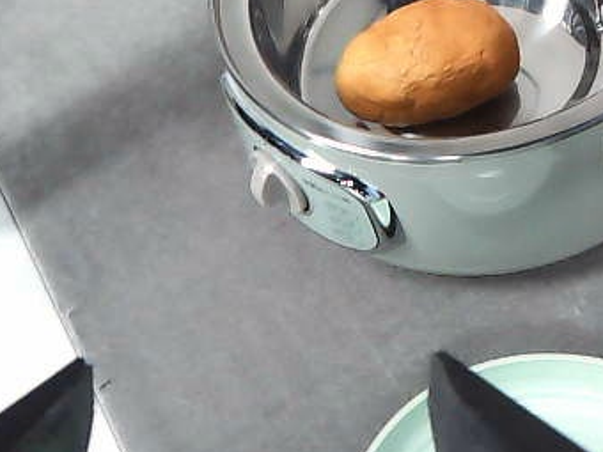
Looking at this photo, what's the depth of the orange-brown potato at (426, 61) in inches? Format: JSON
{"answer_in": 15.4}
For this image, determine the depth of the desk at (119, 121). I need it in inches. Format: JSON
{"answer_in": 22.0}
If I'm looking through this camera, how far away is point (515, 272) in inches? Format: JSON
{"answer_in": 17.2}
What's the distance to point (373, 289) from the camera position in inches? Format: JSON
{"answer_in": 17.9}
What is the distance between the camera and point (382, 378) in inches? Format: JSON
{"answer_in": 17.0}
Distance of point (589, 311) from the lens in inches? Format: JSON
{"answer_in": 16.5}
